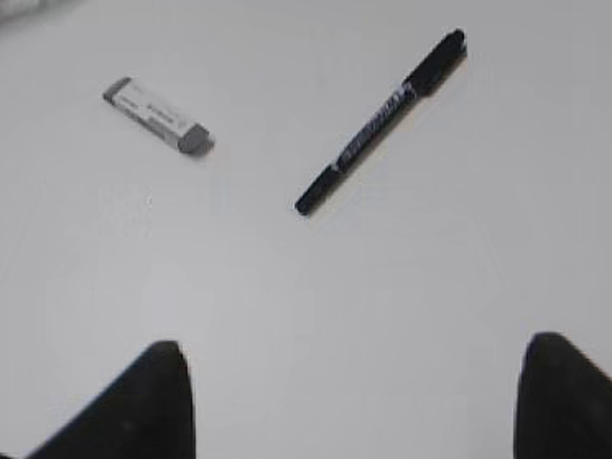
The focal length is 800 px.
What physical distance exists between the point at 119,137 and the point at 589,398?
0.356m

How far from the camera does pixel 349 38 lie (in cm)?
44.3

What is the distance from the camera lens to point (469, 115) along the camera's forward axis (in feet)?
1.362

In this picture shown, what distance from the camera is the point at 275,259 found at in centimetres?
38.3

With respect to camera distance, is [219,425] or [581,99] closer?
[219,425]

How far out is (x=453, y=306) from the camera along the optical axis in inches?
14.41

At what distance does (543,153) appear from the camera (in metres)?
0.402

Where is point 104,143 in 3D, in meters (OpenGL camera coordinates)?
(-0.101, 0.043, -0.419)

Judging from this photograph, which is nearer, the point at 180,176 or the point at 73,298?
the point at 73,298

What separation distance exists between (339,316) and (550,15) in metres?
0.214

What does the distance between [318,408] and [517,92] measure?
0.197 m

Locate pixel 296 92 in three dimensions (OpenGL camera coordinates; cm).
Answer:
(-0.5, 7.2, -42.7)

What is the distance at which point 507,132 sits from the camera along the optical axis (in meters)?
0.409

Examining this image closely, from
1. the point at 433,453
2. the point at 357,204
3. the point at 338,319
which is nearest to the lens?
the point at 433,453

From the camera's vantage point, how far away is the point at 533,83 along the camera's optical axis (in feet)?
1.387

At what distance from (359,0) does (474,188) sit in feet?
0.444

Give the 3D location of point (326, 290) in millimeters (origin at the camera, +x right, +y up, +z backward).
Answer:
(10, -28, -374)

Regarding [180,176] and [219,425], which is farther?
[180,176]

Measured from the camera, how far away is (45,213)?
15.80 inches

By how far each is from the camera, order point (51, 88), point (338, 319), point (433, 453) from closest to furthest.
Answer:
point (433, 453)
point (338, 319)
point (51, 88)

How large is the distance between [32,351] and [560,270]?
0.242m

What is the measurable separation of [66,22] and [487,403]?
304 mm

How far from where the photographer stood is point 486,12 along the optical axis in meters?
0.447
